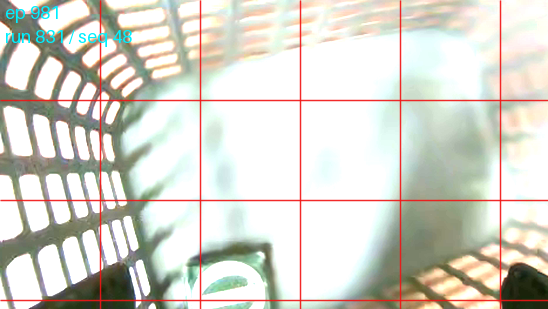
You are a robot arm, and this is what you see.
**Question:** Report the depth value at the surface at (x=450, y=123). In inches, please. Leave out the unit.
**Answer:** 14.7

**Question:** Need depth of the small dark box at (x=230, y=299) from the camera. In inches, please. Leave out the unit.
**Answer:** 12.2

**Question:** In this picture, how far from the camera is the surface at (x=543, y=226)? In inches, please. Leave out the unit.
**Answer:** 13.1

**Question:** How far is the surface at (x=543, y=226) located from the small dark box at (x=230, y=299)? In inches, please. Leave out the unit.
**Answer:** 11.5

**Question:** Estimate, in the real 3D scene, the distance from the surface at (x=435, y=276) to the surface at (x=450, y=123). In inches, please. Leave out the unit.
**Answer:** 6.0

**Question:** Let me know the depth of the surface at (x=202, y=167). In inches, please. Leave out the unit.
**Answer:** 13.4

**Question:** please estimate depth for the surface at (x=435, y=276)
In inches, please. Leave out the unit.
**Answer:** 13.2

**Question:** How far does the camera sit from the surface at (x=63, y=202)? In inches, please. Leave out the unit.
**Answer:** 8.6

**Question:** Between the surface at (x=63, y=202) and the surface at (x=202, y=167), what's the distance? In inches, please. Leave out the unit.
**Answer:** 5.2

